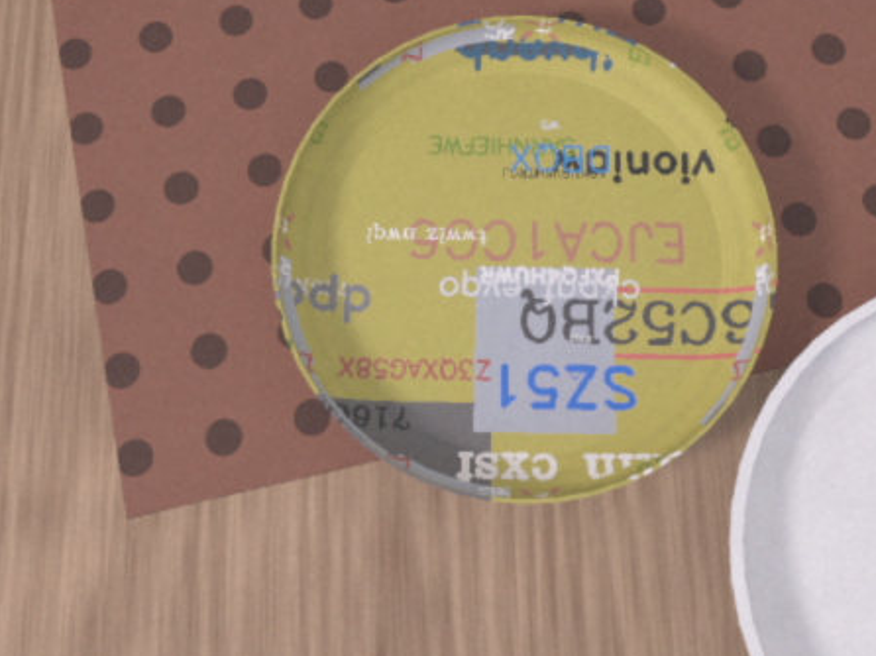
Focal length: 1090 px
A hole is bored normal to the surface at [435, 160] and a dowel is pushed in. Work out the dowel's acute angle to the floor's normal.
About 0 degrees.
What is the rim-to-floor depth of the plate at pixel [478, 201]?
About 11mm.
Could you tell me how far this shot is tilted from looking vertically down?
About 11 degrees.
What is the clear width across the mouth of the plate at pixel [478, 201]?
About 133mm.
